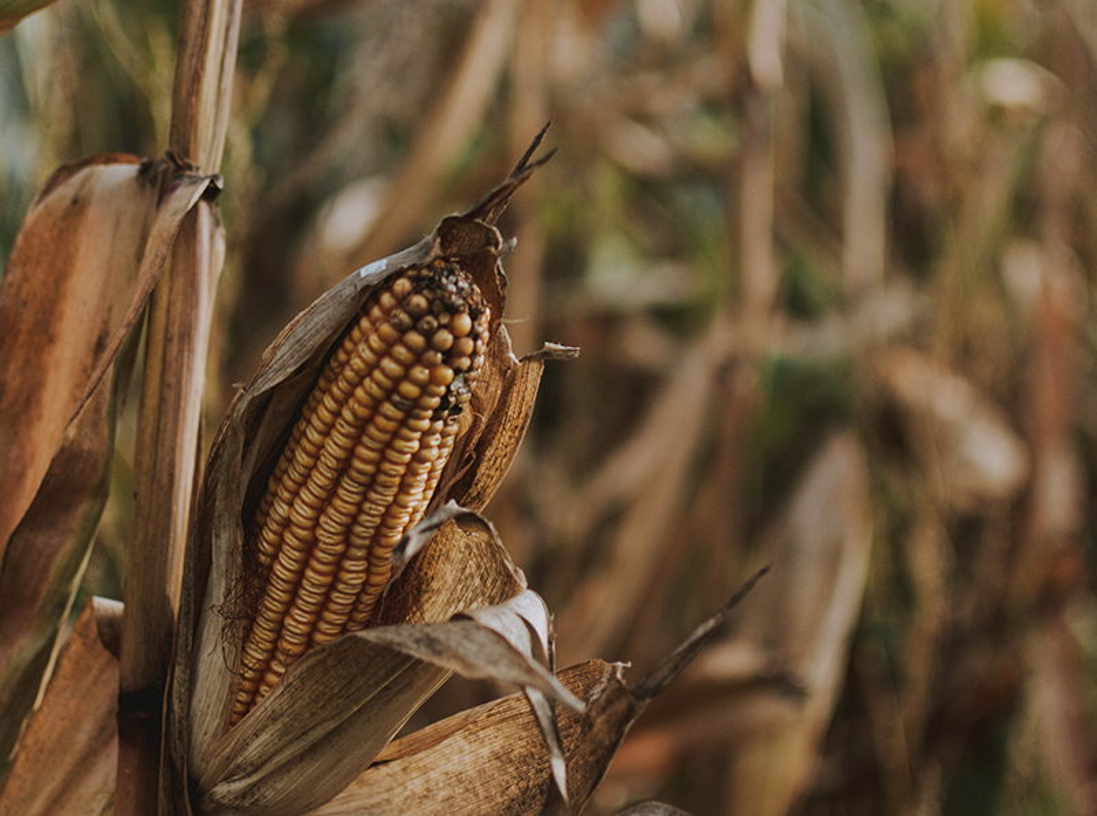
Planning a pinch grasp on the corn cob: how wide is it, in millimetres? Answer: 49
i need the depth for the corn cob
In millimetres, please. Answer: 357
